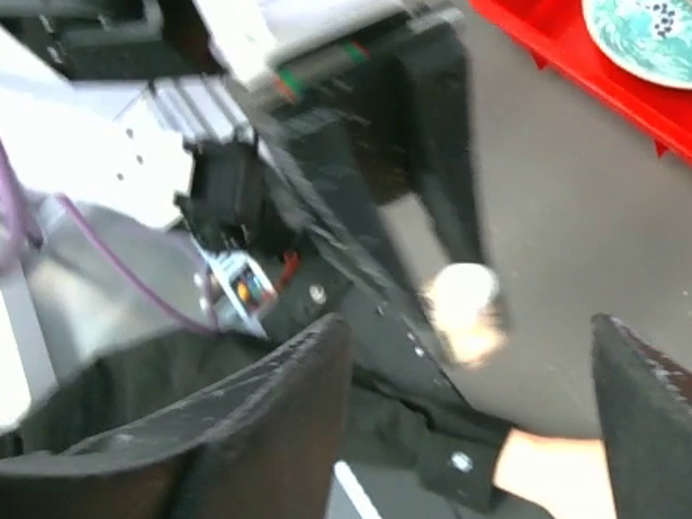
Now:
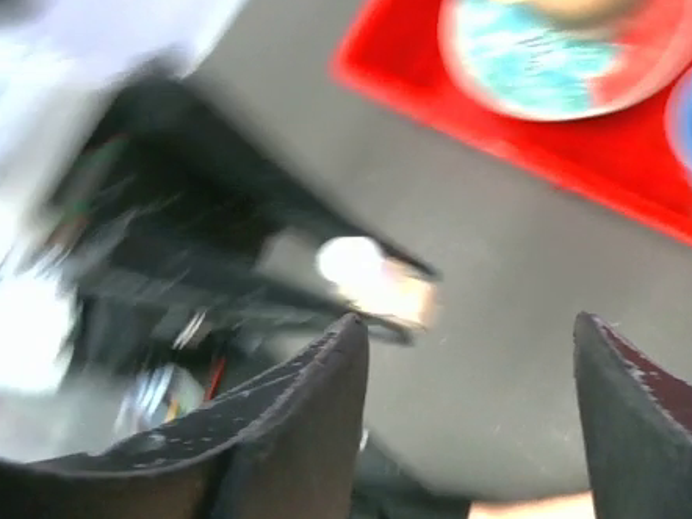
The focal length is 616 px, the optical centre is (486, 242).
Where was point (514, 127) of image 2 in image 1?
[628, 85]
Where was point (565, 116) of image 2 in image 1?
[681, 85]
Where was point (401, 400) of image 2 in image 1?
hidden
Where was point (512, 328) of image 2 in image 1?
[583, 277]
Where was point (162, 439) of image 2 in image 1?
on the gripper
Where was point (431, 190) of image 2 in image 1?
[530, 132]
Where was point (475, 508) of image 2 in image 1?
[515, 433]
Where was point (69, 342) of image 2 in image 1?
[181, 195]
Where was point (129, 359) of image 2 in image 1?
[226, 225]
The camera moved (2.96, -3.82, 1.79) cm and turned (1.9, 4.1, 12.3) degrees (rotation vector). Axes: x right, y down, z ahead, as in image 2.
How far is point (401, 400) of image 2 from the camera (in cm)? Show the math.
Match in image 1: hidden, so can't triangulate
Depth ≈ 51.7 cm
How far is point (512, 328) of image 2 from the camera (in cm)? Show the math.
Match in image 1: (583, 277)
Lens distortion: small
Without the rotation = (583, 277) rotated by (-1.9, -4.1, -12.3) degrees = (546, 280)
Shift in y = 280 - 328 = -48 px
Pixels from centre = 280 - 242 = 38 px
Depth = (focal length · move down - pixels from centre · move ahead) / shift = (616 · (-3.82) - 38 · 1.79) / (-48) = (-2353.12 - 68.02) / (-48) = -2421.14 / (-48) = 50.4 cm
